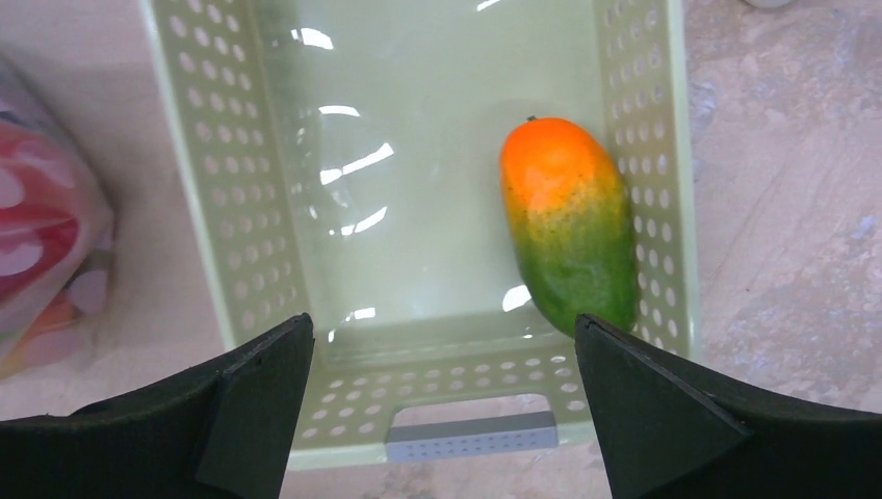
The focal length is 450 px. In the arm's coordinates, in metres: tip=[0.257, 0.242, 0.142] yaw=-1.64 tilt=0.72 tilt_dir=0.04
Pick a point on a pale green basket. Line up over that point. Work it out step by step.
Pale green basket: at (347, 103)
Where the gripper would land: (464, 278)
Error right in the picture ~ -0.068 m
Error up in the picture ~ 0.104 m
Picture right, in the arm's axes = (cos(yaw), sin(yaw)) = (cos(-1.64), sin(-1.64)) = (-0.069, -0.998)
Picture up, in the arm's axes = (-sin(yaw), cos(yaw)) = (0.998, -0.069)
Move = error right * picture right + error up * picture up = -0.068 * (-0.069, -0.998) + 0.104 * (0.998, -0.069) = (0.108, 0.061) m
New position = tip + move = (0.257, 0.242) + (0.108, 0.061) = (0.365, 0.303) m
Length of the move = sqrt(0.108**2 + 0.061**2) = 0.124 m
Already lined up (within 0.02 m)? 0.124 >= 0.02, so no
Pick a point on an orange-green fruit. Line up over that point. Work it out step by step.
Orange-green fruit: at (565, 198)
Where the gripper would land: (464, 278)
Error right in the picture ~ 0.050 m
Error up in the picture ~ 0.048 m
Picture right, in the arm's axes = (cos(yaw), sin(yaw)) = (cos(-1.64), sin(-1.64)) = (-0.069, -0.998)
Picture up, in the arm's axes = (-sin(yaw), cos(yaw)) = (0.998, -0.069)
Move = error right * picture right + error up * picture up = 0.050 * (-0.069, -0.998) + 0.048 * (0.998, -0.069) = (0.044, -0.053) m
New position = tip + move = (0.257, 0.242) + (0.044, -0.053) = (0.301, 0.189) m
Length of the move = sqrt(0.044**2 + (-0.053)**2) = 0.069 m
Already lined up (within 0.02 m)? 0.069 >= 0.02, so no
